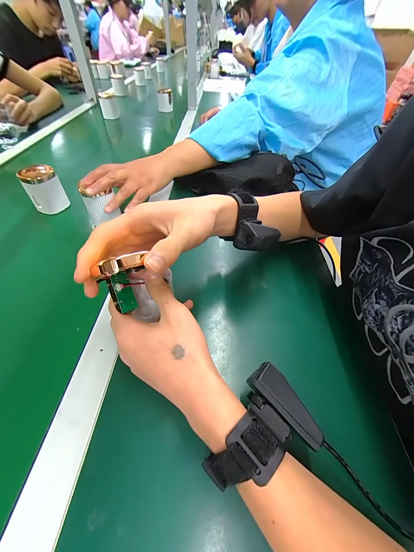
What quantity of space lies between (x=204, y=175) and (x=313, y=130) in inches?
11.89

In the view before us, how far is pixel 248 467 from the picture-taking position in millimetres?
147

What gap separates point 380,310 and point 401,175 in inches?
4.92

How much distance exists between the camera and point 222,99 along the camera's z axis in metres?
1.196

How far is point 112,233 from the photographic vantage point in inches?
7.70

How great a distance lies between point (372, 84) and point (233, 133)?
1.381 ft

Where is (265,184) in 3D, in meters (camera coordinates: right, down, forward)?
(0.120, -0.187, 0.452)

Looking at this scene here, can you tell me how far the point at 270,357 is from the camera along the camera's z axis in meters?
0.267

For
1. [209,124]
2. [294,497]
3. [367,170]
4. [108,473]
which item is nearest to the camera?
[294,497]

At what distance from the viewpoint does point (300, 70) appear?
0.469 metres

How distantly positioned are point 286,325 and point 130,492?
0.769 feet

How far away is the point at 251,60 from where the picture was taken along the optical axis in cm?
154.3

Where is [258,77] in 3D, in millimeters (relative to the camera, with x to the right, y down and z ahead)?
(108, -420, 466)

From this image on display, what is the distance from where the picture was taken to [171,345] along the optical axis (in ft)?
0.624

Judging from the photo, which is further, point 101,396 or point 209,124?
point 209,124

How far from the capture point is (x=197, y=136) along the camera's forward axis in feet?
1.384

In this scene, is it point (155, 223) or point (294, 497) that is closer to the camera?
point (294, 497)

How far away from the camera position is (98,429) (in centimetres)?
21.3

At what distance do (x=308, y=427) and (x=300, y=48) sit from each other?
2.228ft

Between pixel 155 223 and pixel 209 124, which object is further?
pixel 209 124

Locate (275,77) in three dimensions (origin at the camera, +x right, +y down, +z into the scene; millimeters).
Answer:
(146, -422, 469)

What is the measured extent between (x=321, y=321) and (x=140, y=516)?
0.902 ft

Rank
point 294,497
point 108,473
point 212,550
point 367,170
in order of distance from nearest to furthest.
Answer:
1. point 294,497
2. point 212,550
3. point 108,473
4. point 367,170
